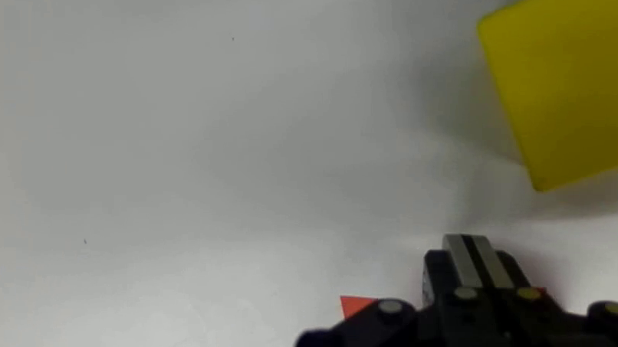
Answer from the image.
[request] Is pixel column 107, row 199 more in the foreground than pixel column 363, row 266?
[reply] no
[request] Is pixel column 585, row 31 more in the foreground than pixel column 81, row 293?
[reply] yes
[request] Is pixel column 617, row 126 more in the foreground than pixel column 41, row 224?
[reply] yes
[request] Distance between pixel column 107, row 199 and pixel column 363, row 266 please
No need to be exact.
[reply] 13 cm
